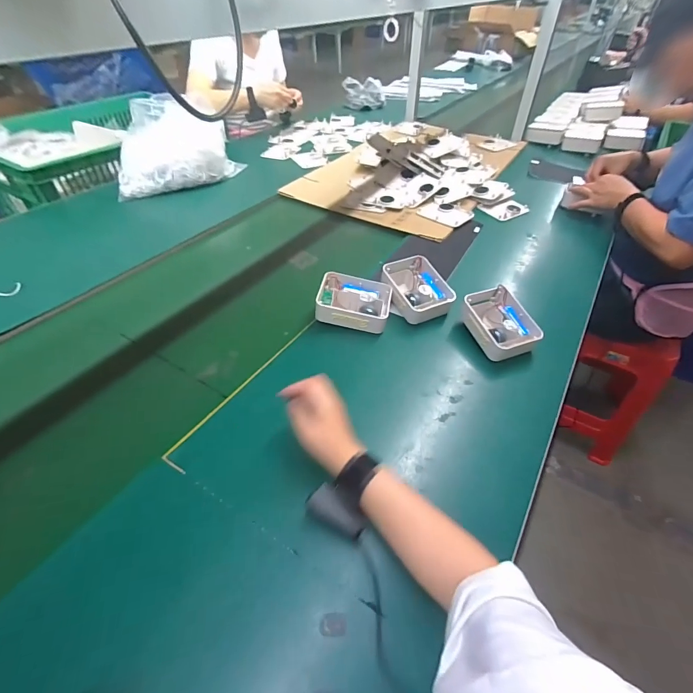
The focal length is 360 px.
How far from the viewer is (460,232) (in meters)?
0.879

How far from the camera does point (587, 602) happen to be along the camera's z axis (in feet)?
3.062

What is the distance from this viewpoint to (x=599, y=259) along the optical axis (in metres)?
0.808

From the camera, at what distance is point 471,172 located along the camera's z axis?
1.026 metres

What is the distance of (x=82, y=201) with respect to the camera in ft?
3.400

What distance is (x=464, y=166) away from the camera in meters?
1.090

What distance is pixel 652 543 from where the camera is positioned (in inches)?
39.31

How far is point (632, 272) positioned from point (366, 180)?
2.451ft

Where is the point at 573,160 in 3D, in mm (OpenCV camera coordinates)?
(789, -633, 1238)

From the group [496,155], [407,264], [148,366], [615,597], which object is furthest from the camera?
[496,155]

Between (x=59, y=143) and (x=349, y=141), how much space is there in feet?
2.772

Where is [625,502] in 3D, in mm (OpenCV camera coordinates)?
(911, 508, 1080)

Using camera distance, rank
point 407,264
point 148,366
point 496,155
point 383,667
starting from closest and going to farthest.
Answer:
point 383,667 < point 148,366 < point 407,264 < point 496,155

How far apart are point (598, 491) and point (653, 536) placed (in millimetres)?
181

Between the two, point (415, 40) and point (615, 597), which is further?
point (415, 40)

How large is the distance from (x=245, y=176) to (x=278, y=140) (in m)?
0.278

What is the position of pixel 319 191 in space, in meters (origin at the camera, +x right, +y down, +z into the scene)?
(-0.066, -0.417, 1.034)

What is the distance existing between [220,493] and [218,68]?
4.650 feet

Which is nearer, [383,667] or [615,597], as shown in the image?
[383,667]

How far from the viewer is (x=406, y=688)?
31.9 centimetres

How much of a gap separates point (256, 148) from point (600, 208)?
1.053m

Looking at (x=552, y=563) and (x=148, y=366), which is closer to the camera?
(x=148, y=366)

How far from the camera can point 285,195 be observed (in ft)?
3.357
